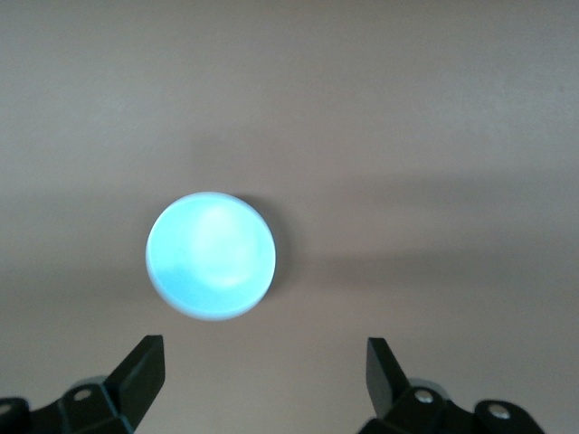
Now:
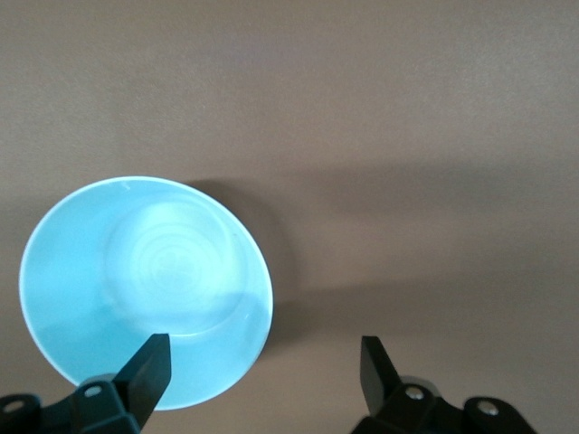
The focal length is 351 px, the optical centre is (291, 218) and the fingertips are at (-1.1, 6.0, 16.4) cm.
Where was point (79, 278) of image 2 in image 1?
[169, 247]
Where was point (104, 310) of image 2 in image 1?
[179, 265]
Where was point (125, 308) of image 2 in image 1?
[189, 264]
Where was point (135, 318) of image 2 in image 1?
[194, 269]
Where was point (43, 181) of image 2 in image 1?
[150, 192]
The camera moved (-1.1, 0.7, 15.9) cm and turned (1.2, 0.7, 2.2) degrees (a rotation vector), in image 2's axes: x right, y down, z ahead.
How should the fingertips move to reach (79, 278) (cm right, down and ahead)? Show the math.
Same point in image 1: (169, 247)
Lens distortion: small
With the camera's turn undone = (169, 247) rotated by (-1.2, -0.7, -2.2) degrees = (165, 259)
Parallax in x = 165 - 79 = 86 px
Pixels from centre = 165 - 291 = -126 px
Depth = (focal length · move right - pixels from centre · move ahead) / parallax = (351 · (-1.1) - (-126) · 15.9) / 86 = (-386.1 - (-2003.4)) / 86 = 1617.3 / 86 = 18.8 cm
Right of the camera ≈ -11.6 cm
Down from the camera ≈ 3.2 cm
From the fingertips = (right, down, depth) - fingertips = (-11.6, 3.2, 18.8) - (-1.1, 6.0, 16.4) = (-10.5, -2.8, 2.4) cm
Would the fingertips close on that exact spot? no
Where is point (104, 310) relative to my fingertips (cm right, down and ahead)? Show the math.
Same point in image 1: (179, 265)
Lens distortion: small
With the camera's turn undone = (179, 265) rotated by (-1.2, -0.7, -2.2) degrees = (176, 277)
Parallax in x = 176 - 104 = 72 px
Pixels from centre = 176 - 291 = -115 px
Depth = (focal length · move right - pixels from centre · move ahead) / parallax = (351 · (-1.1) - (-115) · 15.9) / 72 = (-386.1 - (-1828.5)) / 72 = 1442.4 / 72 = 20.0 cm
Right of the camera ≈ -10.8 cm
Down from the camera ≈ 5.3 cm
From the fingertips = (right, down, depth) - fingertips = (-10.8, 5.3, 20.0) - (-1.1, 6.0, 16.4) = (-9.7, -0.7, 3.6) cm
Would the fingertips close on that exact spot? no
